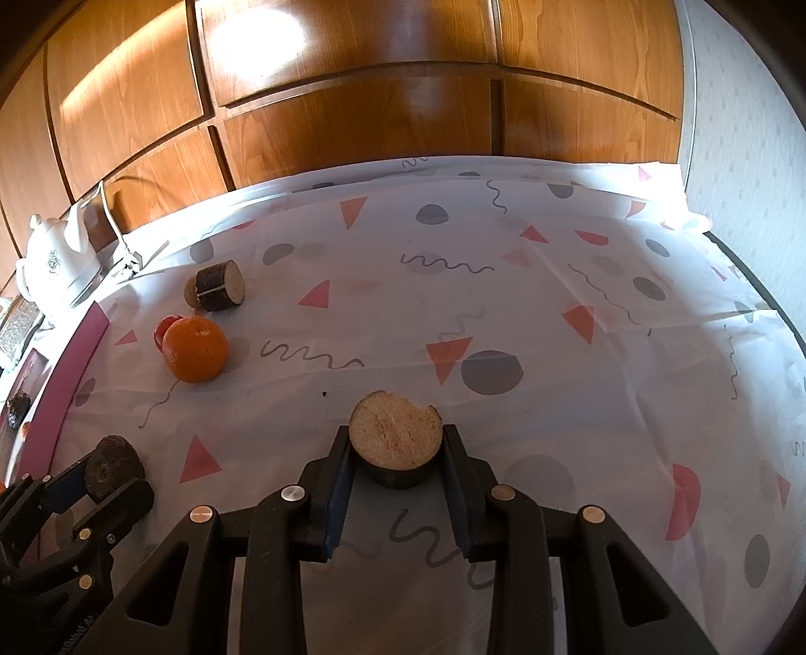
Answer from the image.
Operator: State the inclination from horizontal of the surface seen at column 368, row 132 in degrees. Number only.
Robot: 88
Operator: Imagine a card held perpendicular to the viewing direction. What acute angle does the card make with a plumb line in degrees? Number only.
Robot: 43
